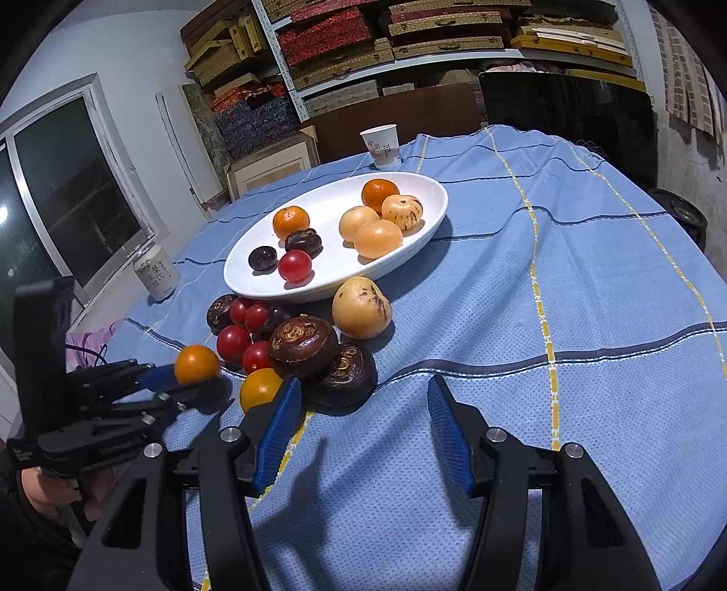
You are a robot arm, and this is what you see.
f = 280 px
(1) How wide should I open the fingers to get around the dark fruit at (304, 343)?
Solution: 3.9 cm.
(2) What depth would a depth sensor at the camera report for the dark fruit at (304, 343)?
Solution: 14.9 cm.
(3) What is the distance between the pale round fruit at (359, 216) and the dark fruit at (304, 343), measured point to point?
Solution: 16.4 cm.
